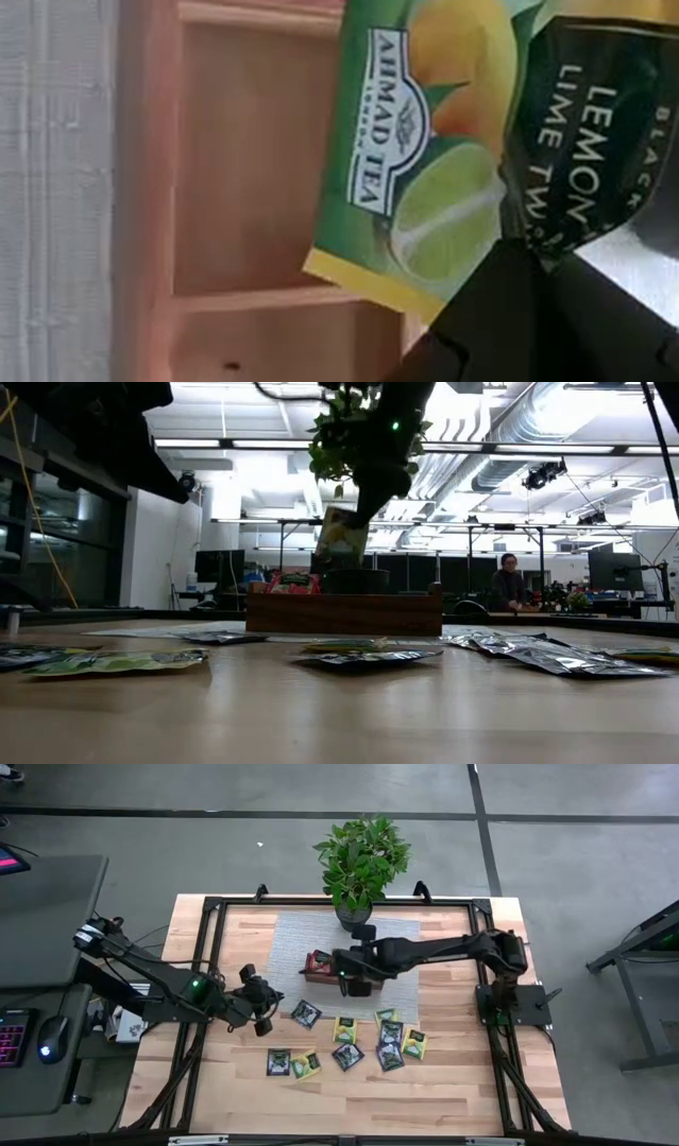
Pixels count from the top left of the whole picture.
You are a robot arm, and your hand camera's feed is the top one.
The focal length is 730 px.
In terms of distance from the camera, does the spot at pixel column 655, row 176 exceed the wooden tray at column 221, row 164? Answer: No.
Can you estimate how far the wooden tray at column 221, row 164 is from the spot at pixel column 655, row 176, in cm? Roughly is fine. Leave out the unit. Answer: 15
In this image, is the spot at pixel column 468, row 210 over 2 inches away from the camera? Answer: Yes.
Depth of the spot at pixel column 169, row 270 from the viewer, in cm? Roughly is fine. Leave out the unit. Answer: 18
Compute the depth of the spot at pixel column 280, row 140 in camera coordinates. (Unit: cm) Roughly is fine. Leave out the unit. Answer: 23
